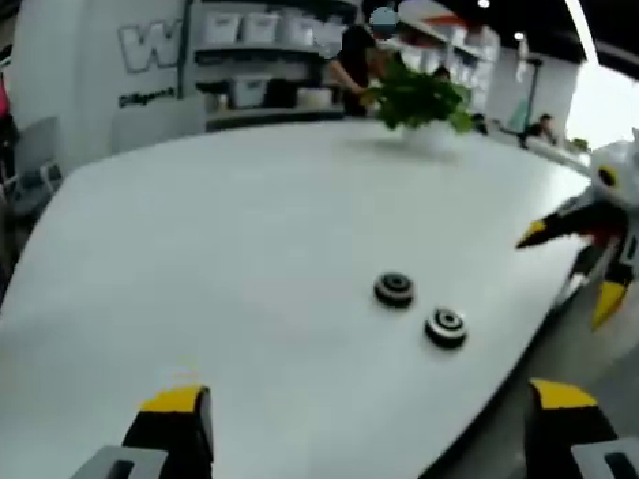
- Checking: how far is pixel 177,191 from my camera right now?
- 60 centimeters
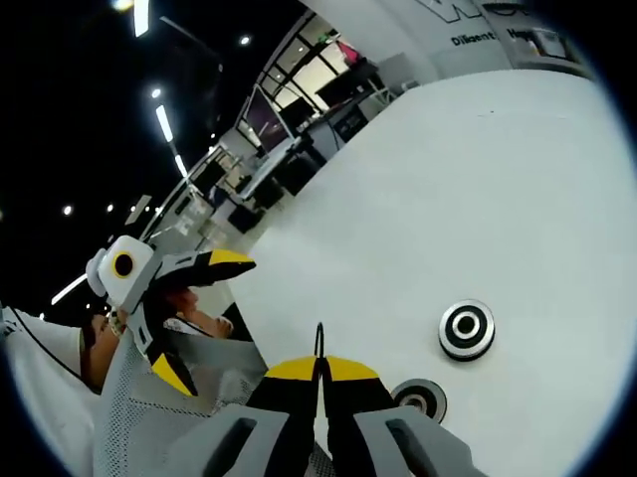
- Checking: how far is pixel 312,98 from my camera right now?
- 297 centimeters
